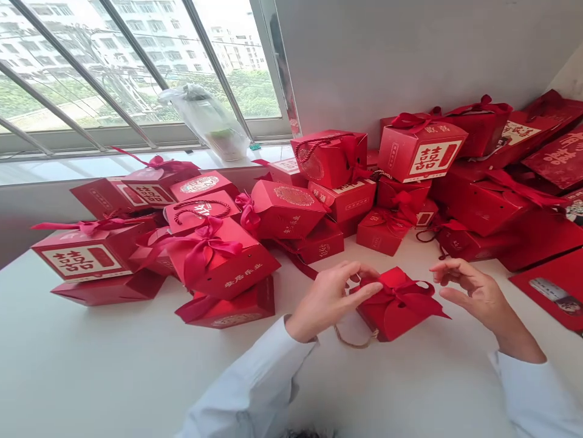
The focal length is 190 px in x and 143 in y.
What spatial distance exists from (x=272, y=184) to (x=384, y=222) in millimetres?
220

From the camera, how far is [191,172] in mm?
457

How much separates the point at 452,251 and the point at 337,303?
0.308 metres

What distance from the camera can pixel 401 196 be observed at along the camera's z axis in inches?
11.51

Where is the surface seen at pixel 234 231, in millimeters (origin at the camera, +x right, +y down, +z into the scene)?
(-73, 23, 285)

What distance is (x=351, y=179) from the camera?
317mm

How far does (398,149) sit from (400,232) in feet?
0.624

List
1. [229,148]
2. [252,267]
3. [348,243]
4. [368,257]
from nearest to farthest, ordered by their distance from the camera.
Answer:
[252,267] → [368,257] → [348,243] → [229,148]

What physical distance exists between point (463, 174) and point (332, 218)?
0.268m

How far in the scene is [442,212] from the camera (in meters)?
0.349

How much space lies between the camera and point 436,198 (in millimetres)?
355

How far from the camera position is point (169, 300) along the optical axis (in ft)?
1.403

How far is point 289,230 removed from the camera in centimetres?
32.2

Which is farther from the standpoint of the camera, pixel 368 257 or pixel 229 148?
pixel 229 148

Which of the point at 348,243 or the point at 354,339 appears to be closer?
the point at 354,339

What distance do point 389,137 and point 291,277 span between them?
0.418 m

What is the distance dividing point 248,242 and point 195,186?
8.66 inches

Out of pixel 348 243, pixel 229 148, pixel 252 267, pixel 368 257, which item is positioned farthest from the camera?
pixel 229 148

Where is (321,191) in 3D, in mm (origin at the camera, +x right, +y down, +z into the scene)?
(54, -67, 346)

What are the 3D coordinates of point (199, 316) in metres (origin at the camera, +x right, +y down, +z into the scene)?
(-0.117, 0.170, 0.290)

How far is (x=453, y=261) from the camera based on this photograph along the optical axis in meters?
0.209

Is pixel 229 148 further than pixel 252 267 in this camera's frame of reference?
Yes

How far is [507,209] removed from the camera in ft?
0.724
